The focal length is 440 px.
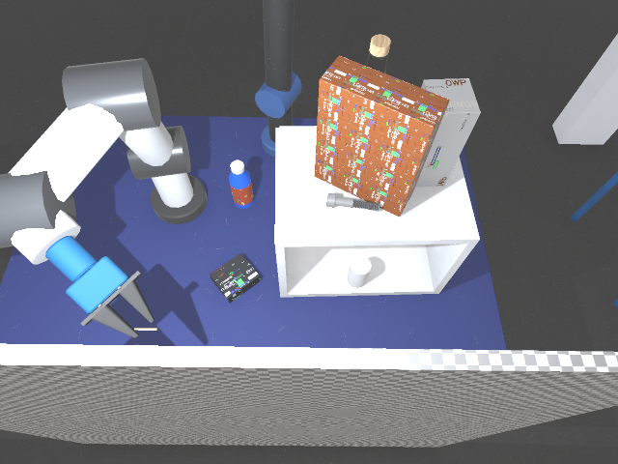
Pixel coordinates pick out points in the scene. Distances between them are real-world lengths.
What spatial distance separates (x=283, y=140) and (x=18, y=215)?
1.531 ft

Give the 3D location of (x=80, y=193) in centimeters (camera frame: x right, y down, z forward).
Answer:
(-57.0, -9.5, 109.9)

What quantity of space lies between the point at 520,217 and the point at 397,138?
1.435 meters

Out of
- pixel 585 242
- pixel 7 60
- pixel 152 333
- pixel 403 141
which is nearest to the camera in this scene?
pixel 403 141

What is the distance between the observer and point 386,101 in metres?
0.602

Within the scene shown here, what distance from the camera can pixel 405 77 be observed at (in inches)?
88.41

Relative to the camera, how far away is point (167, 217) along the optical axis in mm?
1036

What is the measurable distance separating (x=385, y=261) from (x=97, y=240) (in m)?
0.677

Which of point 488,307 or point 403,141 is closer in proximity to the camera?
point 403,141

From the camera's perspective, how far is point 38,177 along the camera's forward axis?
572mm

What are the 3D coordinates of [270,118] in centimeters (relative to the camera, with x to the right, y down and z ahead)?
(-9.3, -27.8, 107.6)

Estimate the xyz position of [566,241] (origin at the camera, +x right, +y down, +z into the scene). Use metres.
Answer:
(1.050, 0.037, 1.795)

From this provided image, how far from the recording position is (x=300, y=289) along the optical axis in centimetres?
96.9

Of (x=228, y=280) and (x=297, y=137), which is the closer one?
(x=297, y=137)

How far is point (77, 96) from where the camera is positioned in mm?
605

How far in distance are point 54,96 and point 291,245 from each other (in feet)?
6.400

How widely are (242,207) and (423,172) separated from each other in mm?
478

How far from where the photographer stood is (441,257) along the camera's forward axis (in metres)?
0.916

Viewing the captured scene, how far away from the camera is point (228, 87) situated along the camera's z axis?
2.187m

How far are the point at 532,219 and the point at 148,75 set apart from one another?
5.510ft

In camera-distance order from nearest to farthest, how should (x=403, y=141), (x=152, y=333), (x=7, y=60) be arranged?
(x=403, y=141), (x=152, y=333), (x=7, y=60)

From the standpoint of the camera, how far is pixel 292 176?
82.1 centimetres

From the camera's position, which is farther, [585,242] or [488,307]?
[585,242]
